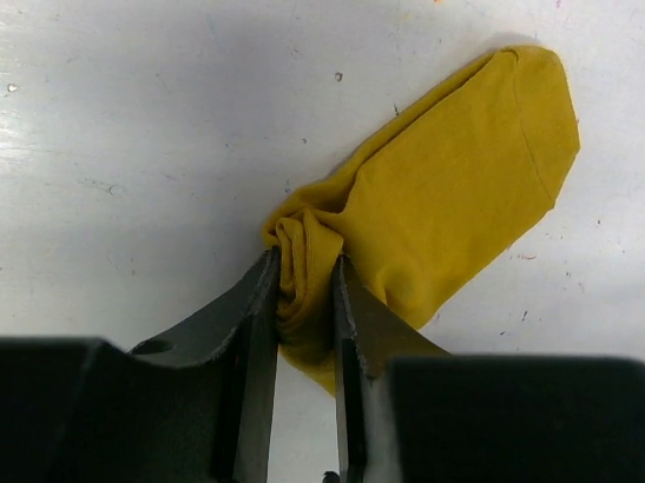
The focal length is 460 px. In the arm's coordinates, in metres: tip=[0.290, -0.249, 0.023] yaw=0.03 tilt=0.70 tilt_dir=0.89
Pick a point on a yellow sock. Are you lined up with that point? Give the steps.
Yellow sock: at (466, 170)
Going straight down, the gripper lands at: (308, 262)
Offset right in the image: about 0.068 m
Offset up in the image: about 0.021 m
Image right, in the arm's axes = (cos(yaw), sin(yaw)) = (cos(0.03), sin(0.03)) = (1.000, 0.030)
Image up, in the arm's axes = (-sin(yaw), cos(yaw)) = (-0.030, 1.000)
Move = offset right * image right + offset up * image up = 0.068 * (1.000, 0.030) + 0.021 * (-0.030, 1.000) = (0.067, 0.023) m
Goal = tip + move = (0.290, -0.249) + (0.067, 0.023) = (0.357, -0.226) m
Length of the move = sqrt(0.067^2 + 0.023^2) = 0.071 m
Lined up (within 0.02 m)? 0.071 >= 0.02, so no
